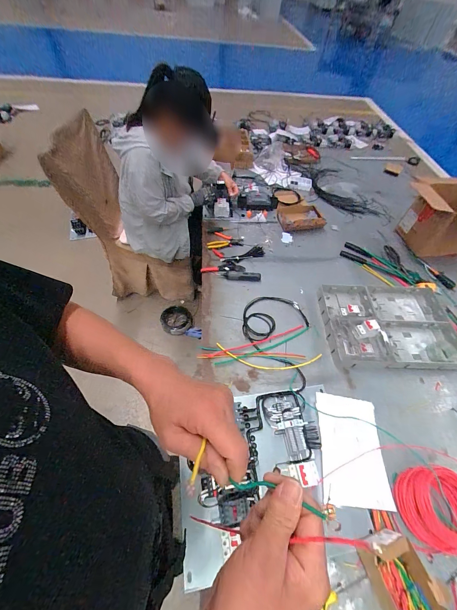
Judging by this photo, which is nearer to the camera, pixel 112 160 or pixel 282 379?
pixel 282 379

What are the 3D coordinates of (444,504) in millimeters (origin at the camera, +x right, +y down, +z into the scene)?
(578, 534, 692)

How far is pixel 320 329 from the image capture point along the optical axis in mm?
1008

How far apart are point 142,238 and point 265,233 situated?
0.646m

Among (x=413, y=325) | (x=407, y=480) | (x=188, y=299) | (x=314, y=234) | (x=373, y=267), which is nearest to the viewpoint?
(x=407, y=480)

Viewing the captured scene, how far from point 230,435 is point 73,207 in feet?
4.544

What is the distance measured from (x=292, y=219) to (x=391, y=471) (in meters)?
1.096

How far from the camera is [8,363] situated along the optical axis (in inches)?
12.58

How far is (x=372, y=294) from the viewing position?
1.135m

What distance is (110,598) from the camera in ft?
0.967

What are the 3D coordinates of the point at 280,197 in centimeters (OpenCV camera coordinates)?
(29.4, -60.7, 145.2)

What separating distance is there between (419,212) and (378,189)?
0.386 meters

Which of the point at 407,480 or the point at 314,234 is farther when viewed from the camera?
the point at 314,234

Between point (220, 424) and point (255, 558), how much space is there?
101mm

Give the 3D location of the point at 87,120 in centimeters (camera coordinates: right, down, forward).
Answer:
(-66.1, -86.5, 121.0)

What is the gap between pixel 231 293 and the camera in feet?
3.556

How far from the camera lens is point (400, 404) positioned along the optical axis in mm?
912

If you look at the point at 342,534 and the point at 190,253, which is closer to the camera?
the point at 342,534

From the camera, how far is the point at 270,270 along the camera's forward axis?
46.51 inches

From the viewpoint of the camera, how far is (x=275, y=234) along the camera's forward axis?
1330 millimetres

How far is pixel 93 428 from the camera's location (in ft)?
1.209

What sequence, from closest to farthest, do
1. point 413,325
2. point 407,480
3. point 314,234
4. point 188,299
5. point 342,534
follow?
1. point 342,534
2. point 407,480
3. point 413,325
4. point 314,234
5. point 188,299

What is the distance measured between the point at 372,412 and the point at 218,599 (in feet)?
2.626
